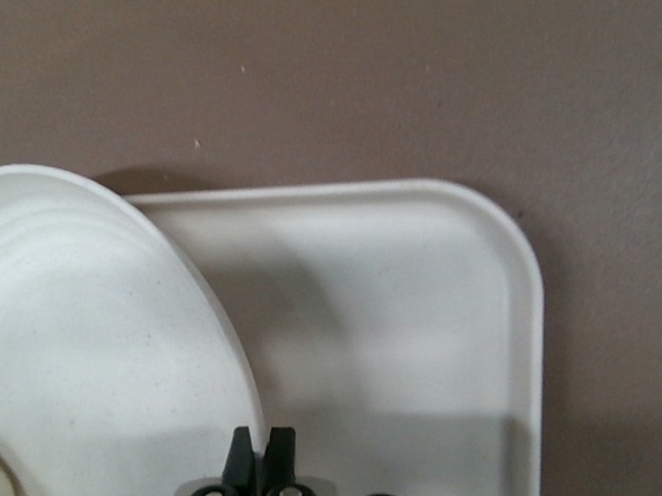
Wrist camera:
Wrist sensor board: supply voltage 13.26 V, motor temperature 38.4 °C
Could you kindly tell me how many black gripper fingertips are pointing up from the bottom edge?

Two fingertips.

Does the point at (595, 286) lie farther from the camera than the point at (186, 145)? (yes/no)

no

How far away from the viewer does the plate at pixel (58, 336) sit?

198 mm

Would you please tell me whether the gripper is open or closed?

The gripper looks closed, or very nearly so.

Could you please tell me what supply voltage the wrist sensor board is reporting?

13.26 V

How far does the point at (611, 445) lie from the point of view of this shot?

151 mm

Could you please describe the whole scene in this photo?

A round white dish on the left overlaps a white, shallow, tray-like dish with rounded corners, and both rest on a plain brown surface. The black tips of a gripper can be seen at the bottom edge, and a small part of something beige shows in the bottom left corner.

